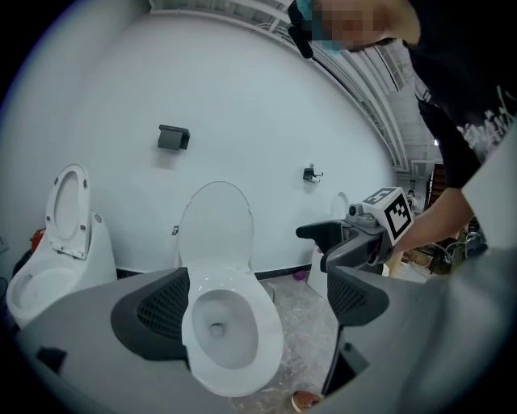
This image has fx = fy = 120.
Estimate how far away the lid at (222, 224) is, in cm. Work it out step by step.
Actual size ~ 34.4 cm
Opposite edges: (180, 224), (253, 225)
Size in pixels = sqrt((253 - 180)**2 + (225 - 224)**2) = 73 px
Depth = focal length * actual size / size in pixels = 120 * 34.4 / 73 = 56.5 cm
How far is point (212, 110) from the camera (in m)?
0.689
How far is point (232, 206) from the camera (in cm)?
58.5
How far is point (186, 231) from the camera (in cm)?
48.4
